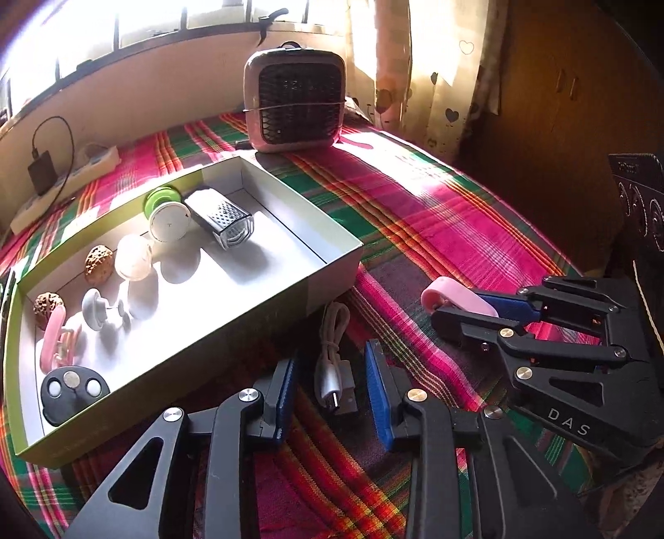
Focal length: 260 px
> i need the depth for point (413,278)
I need it in mm. Roughly is fine.
169
> i need the depth for point (300,139)
I need it in mm. Roughly is fine.
266
> i need the depth for point (222,180)
I need it in mm. Roughly is fine.
195
> i need the depth for point (368,202)
I need it in mm. Roughly is fine.
223
> i need the depth for point (502,203)
I need it in mm. Roughly is fine.
274
> i need the depth for point (320,467)
I need it in mm. Roughly is fine.
92
